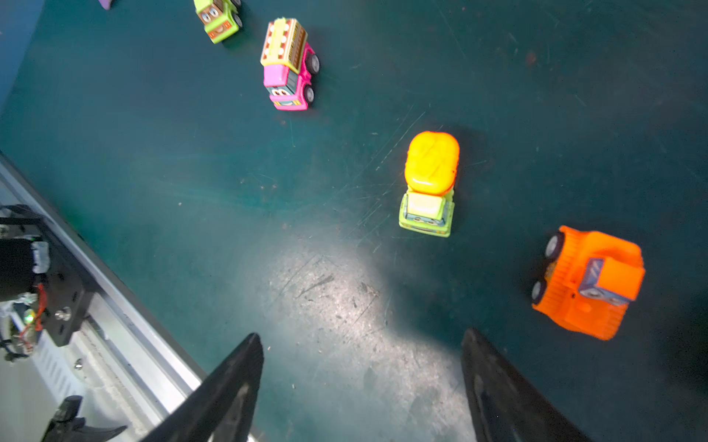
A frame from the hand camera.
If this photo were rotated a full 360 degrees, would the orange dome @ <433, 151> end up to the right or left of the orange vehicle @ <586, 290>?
left
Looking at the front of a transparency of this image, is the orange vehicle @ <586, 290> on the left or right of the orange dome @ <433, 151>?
right
